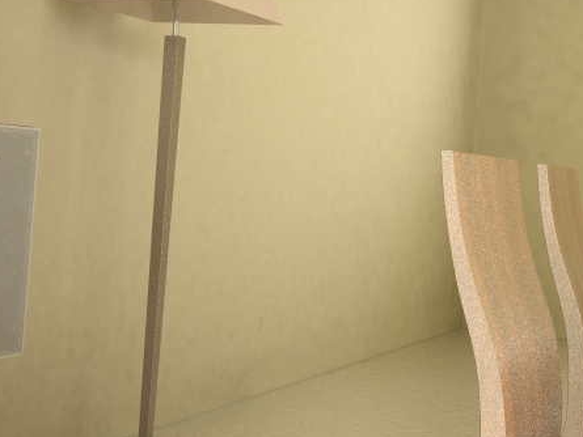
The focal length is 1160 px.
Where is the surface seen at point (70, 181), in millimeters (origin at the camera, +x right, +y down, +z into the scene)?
(-688, -120, 3756)

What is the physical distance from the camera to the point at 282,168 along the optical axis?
508cm

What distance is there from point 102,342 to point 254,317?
108 cm

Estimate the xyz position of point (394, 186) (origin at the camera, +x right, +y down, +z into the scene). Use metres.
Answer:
(0.56, -0.17, 6.33)

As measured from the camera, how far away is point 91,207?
12.7 feet

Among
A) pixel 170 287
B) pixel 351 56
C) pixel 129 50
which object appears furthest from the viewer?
pixel 351 56

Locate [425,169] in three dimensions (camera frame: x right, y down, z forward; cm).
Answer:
(78, -29, 675)

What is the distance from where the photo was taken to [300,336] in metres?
5.39

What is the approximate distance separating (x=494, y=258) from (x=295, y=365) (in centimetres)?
371

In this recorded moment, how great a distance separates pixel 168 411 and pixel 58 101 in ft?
4.36

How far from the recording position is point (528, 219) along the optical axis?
24.4ft

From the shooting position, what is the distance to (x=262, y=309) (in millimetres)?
5023

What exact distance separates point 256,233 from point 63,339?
1.28 meters

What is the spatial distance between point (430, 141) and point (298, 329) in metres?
1.90

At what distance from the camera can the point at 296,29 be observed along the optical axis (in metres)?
5.09

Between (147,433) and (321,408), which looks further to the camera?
(321,408)

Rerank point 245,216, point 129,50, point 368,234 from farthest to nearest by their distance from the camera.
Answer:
1. point 368,234
2. point 245,216
3. point 129,50

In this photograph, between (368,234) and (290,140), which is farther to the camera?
(368,234)

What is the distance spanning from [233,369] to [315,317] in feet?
2.55

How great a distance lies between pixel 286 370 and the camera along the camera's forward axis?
5.28m

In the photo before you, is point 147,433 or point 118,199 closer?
point 147,433

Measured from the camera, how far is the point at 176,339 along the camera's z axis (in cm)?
441

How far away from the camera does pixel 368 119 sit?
5.92m
